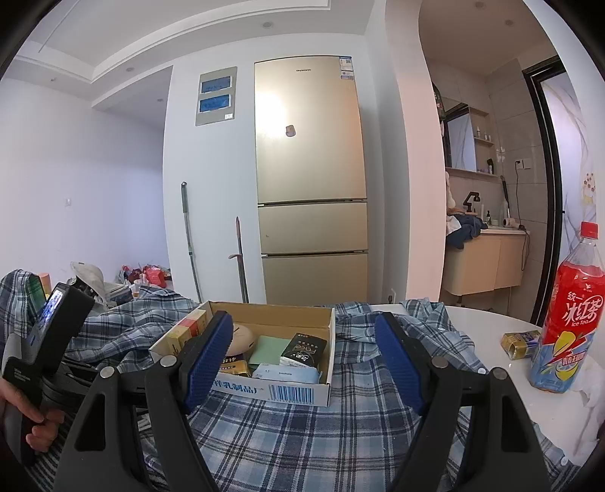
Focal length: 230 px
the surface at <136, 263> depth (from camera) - 267.4 centimetres
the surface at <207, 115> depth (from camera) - 147.9 centimetres
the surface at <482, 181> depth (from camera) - 142.7 centimetres
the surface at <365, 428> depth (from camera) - 18.0 centimetres
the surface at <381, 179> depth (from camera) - 154.5 centimetres
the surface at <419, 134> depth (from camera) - 104.0 centimetres
